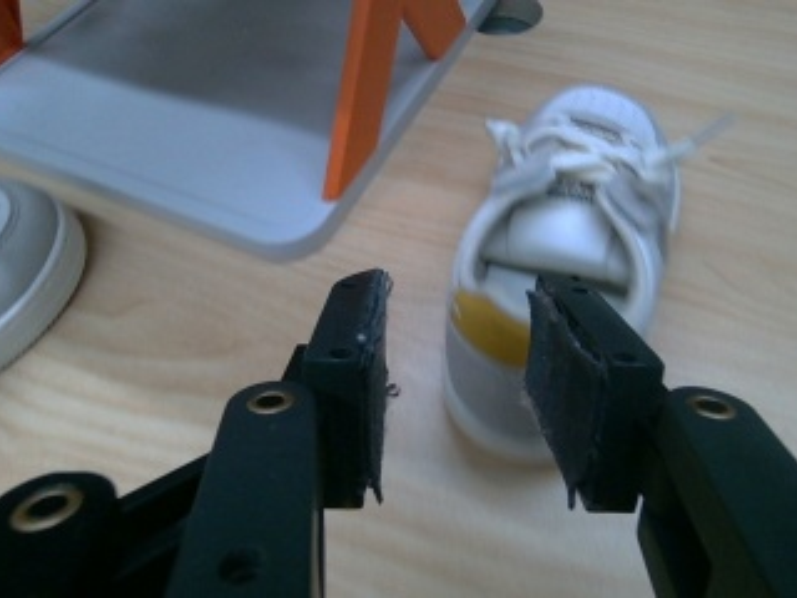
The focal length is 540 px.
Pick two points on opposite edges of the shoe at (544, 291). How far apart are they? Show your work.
Actual size: about 13.2 cm
Edges: (487, 447), (617, 94)
Size in pixels = sqrt((617 - 487)^2 + (447 - 94)^2) = 376 px
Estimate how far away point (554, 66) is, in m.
0.292
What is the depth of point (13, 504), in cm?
5.6
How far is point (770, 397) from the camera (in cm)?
18.6
